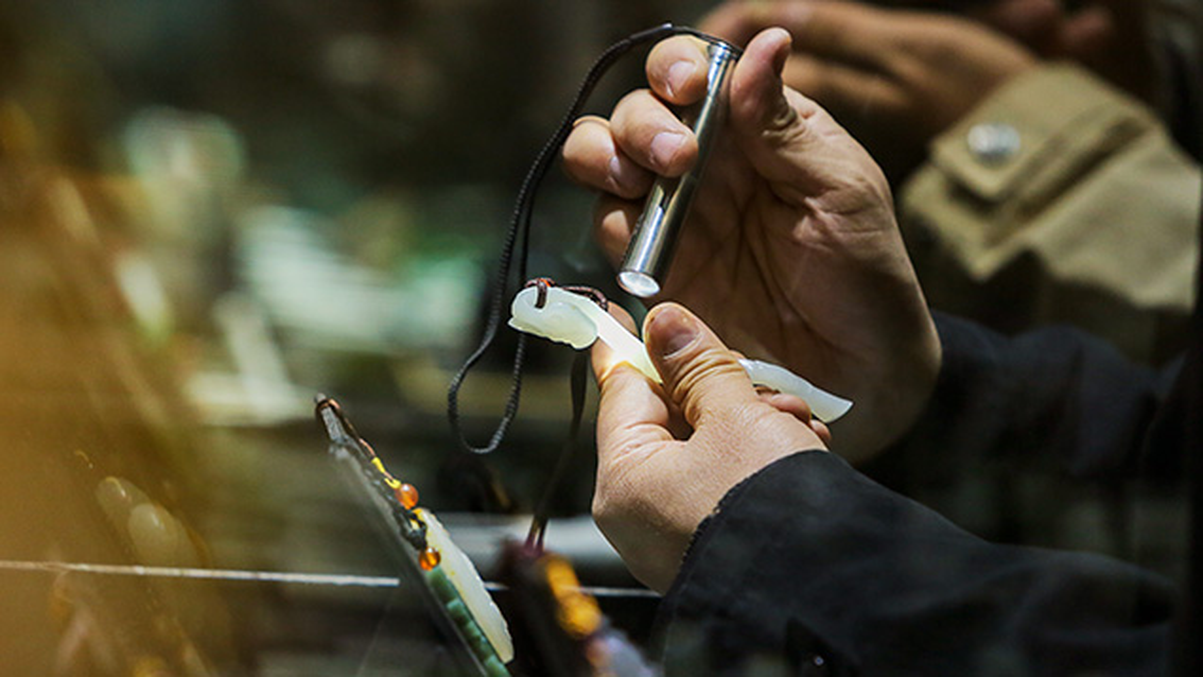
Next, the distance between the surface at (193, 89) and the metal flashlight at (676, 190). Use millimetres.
167 millimeters
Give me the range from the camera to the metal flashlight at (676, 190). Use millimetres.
483 millimeters
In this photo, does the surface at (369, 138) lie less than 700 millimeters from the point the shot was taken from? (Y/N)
Y
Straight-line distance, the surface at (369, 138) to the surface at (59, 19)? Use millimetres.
115 millimeters
